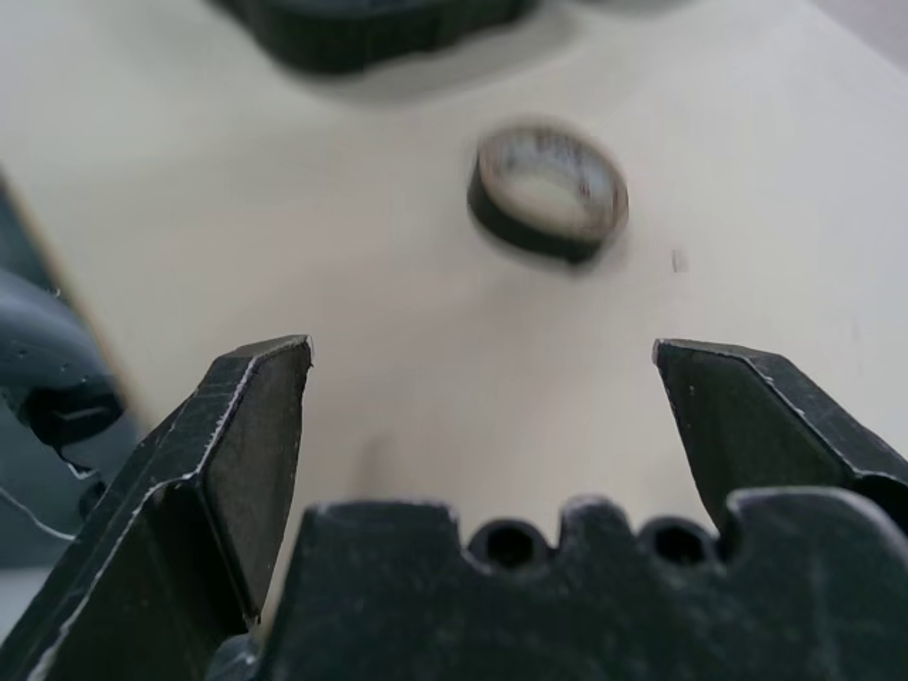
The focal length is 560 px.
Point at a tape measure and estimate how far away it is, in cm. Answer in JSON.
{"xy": [546, 192], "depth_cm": 18.5}
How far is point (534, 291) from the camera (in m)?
0.170
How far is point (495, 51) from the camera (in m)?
0.229
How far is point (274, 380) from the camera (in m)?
0.082
